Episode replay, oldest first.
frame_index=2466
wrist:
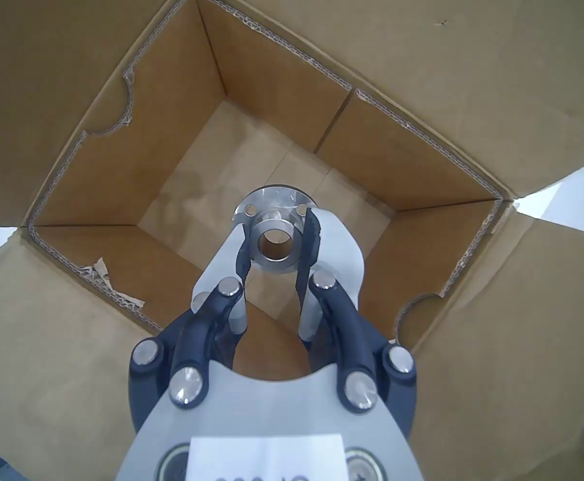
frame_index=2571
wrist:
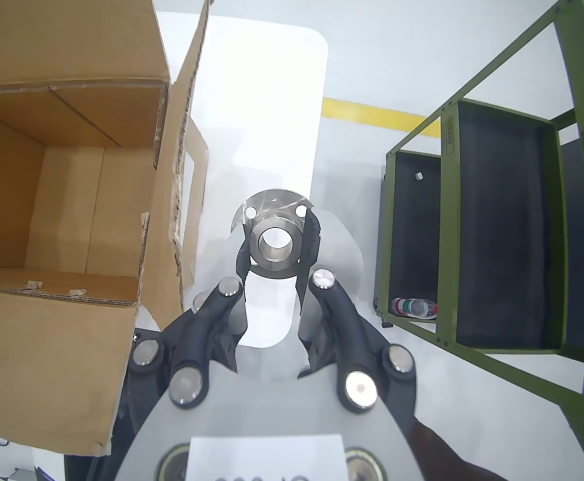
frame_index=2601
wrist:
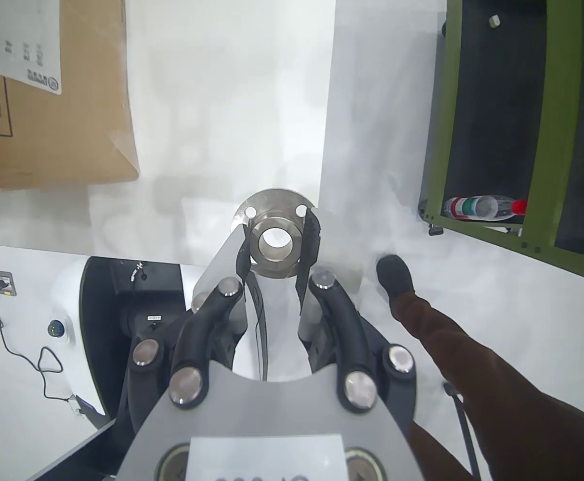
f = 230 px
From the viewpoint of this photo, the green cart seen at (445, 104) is 606mm away.
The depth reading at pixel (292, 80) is 187mm.
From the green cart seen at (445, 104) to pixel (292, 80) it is 634mm.
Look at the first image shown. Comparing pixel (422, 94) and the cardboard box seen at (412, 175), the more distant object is the cardboard box seen at (412, 175).
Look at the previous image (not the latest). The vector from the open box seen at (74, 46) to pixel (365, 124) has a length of 1111mm.
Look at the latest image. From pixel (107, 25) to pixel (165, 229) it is 179mm.
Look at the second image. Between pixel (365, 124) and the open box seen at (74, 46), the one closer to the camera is the open box seen at (74, 46).
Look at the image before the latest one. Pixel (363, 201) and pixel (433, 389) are 858mm apart.
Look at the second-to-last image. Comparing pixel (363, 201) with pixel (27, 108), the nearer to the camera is pixel (27, 108).
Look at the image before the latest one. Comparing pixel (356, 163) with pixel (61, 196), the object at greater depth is pixel (356, 163).
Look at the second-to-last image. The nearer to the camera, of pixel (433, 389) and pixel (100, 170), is pixel (100, 170).
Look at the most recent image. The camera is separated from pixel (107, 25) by 158mm.
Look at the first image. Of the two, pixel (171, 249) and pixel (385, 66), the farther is pixel (171, 249).
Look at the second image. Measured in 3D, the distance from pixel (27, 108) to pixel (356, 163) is 1048mm.
